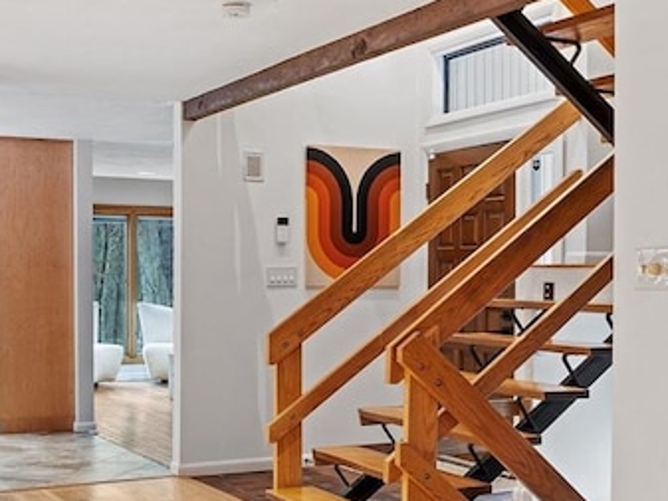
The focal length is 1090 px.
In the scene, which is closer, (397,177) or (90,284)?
(397,177)

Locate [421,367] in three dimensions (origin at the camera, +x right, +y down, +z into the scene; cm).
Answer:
(33, 44, 414)

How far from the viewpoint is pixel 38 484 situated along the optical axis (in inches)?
245

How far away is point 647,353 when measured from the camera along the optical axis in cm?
330

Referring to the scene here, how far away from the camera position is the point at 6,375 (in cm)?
819

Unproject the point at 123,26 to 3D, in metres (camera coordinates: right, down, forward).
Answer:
(-0.90, -0.96, 4.64)

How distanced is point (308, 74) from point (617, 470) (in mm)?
2627

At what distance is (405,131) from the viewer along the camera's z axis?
7.24 metres

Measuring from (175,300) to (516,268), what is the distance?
2.72 meters

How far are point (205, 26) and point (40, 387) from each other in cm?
450

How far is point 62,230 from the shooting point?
846cm

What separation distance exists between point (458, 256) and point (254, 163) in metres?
1.58

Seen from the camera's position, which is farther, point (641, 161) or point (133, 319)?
point (133, 319)

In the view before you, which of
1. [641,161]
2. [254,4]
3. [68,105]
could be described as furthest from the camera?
[68,105]

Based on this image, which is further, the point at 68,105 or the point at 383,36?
the point at 68,105

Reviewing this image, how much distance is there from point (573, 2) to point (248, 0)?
1.84 meters

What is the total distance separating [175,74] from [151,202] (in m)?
7.68

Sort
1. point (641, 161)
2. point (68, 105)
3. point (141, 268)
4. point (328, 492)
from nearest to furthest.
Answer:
point (641, 161)
point (328, 492)
point (68, 105)
point (141, 268)

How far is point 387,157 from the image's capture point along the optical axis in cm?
716

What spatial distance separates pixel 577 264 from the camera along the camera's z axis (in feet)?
20.2

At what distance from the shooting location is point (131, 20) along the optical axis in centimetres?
453

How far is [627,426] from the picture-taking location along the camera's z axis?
3.36m

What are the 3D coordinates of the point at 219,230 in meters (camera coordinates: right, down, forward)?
(-0.70, -0.12, 6.62)
